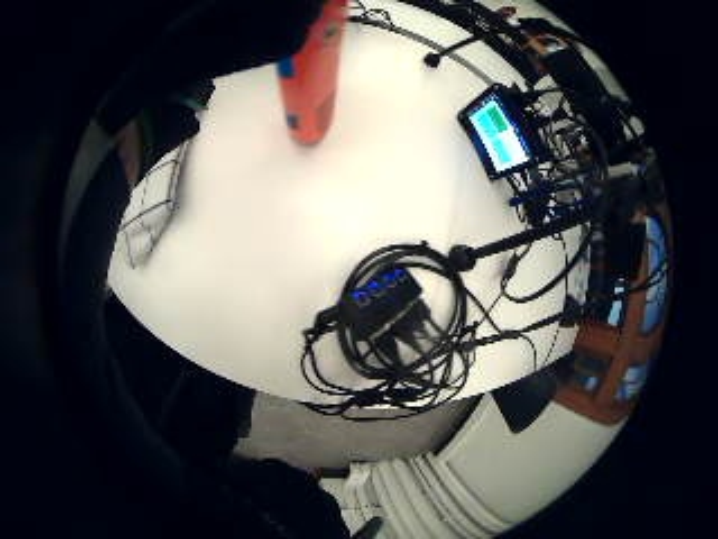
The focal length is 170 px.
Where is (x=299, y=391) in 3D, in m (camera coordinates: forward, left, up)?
(0.170, 0.082, -0.168)

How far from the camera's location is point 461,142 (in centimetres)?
21.4

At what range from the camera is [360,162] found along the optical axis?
0.178 m

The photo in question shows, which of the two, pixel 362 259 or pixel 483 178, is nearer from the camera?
pixel 362 259

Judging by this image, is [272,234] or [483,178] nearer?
[272,234]

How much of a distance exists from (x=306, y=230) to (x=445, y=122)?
10.79 inches

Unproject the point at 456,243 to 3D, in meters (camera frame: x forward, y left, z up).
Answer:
(0.209, -0.123, 0.021)

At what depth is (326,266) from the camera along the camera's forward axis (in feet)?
0.566

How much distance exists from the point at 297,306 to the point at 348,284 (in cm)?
6.0

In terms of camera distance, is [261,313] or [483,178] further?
[483,178]

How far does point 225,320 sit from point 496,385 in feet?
1.567

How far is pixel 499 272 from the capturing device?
0.231 metres

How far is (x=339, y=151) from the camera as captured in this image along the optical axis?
17.3 centimetres

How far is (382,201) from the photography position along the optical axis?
18.5 centimetres

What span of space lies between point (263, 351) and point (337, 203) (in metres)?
0.187

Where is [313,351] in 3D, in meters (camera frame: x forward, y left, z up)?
(0.168, 0.057, -0.101)

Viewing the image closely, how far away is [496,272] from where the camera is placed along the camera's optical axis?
229 mm

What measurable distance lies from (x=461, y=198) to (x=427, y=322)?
6.86 inches

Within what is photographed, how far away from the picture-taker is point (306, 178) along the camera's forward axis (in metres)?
0.165

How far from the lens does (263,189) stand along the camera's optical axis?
155 millimetres

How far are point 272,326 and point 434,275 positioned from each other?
0.651 ft
